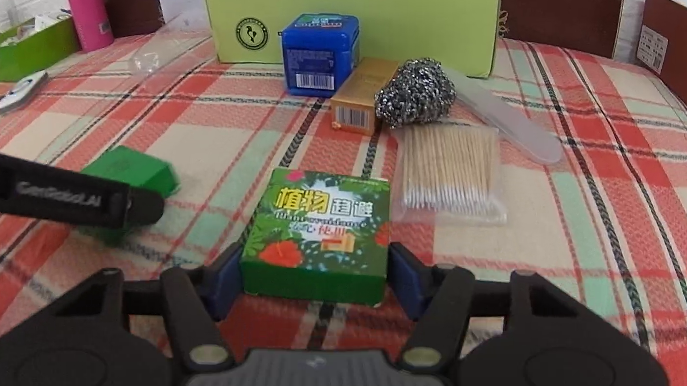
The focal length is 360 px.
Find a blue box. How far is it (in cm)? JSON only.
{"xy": [319, 56], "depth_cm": 26.8}
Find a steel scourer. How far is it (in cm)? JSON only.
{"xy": [417, 92], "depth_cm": 22.3}
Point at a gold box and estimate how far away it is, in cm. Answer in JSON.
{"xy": [357, 99], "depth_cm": 23.8}
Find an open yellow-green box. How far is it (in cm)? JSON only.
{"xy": [412, 6], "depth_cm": 27.9}
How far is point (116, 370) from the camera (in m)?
0.046
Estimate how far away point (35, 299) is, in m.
0.142
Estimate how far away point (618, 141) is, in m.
0.218
